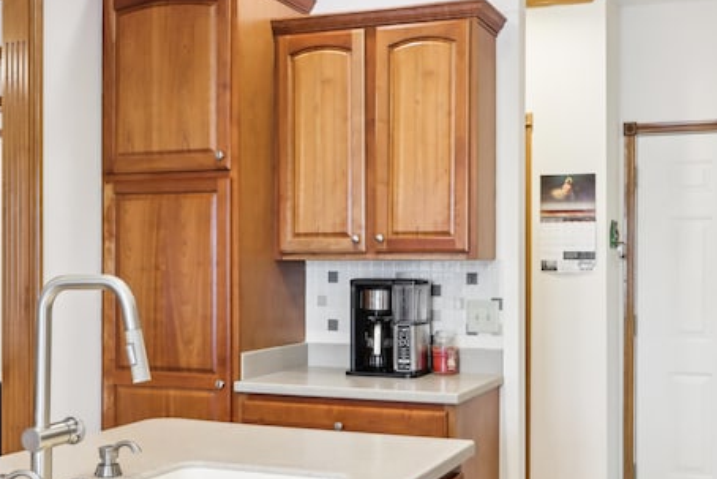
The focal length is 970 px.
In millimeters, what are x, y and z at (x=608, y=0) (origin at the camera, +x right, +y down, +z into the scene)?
(1225, -1167, 4757)

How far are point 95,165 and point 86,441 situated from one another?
5.94 ft

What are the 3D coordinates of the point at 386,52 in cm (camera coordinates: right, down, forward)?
(11, -71, 370)

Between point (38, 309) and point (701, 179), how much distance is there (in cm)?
406

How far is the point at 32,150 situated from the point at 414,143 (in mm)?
1381

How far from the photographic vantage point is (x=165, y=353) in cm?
370

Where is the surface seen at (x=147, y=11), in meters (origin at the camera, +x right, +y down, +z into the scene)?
(-0.80, -0.87, 3.75)

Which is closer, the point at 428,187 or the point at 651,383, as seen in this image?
the point at 428,187

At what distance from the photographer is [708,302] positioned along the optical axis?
496 cm

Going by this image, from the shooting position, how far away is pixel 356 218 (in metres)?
3.74

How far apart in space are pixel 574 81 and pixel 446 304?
148cm

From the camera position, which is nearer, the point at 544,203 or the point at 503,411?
the point at 503,411

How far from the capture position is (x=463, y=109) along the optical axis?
3.57m

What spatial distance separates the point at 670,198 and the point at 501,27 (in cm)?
171

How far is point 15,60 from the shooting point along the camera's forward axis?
3.51m

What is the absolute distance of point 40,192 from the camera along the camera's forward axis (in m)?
3.53

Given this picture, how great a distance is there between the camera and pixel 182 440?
7.38ft

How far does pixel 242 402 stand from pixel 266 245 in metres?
0.62

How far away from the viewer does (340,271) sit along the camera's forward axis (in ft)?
13.6

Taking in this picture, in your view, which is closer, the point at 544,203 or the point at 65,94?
the point at 65,94

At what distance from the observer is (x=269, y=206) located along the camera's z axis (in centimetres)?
384
